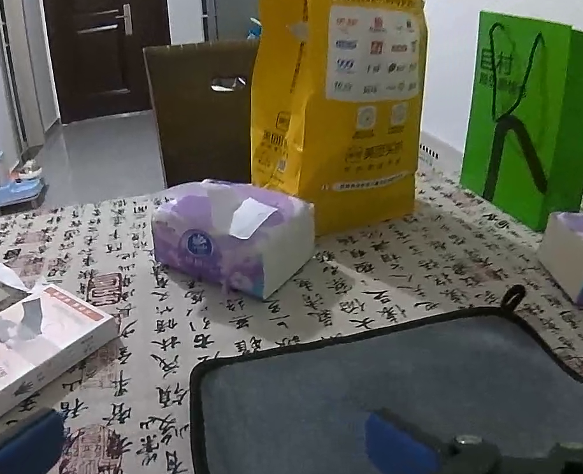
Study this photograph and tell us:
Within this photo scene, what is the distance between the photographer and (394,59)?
438mm

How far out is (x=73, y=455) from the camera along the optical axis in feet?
0.837

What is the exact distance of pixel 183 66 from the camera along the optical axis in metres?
1.071

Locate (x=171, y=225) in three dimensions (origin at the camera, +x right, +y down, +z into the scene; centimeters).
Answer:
(-11.1, -1.2, 43.1)

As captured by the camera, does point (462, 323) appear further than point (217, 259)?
No

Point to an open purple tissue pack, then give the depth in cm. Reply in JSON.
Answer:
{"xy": [232, 237], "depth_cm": 39.4}

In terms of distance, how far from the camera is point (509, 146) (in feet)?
1.932

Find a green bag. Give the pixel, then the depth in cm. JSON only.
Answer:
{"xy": [531, 116], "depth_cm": 54.2}

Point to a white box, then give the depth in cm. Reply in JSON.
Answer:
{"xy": [27, 351], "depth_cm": 31.0}

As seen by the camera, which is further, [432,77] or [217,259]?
[432,77]

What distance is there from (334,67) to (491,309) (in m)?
0.258

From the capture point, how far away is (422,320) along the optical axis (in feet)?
1.231

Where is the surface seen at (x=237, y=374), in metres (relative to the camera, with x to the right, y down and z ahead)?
(-0.036, 0.094, 0.315)

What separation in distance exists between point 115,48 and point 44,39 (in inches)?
27.97

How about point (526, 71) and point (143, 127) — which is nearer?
point (526, 71)

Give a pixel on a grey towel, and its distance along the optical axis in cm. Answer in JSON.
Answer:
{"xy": [353, 387], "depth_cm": 30.5}

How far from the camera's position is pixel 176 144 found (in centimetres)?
112.9

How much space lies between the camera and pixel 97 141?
3.539 m

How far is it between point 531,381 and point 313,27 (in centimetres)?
35.6

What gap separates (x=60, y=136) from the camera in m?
3.788

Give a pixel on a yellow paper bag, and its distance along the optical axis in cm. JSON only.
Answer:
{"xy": [339, 100], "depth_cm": 44.1}

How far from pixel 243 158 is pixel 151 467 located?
983mm
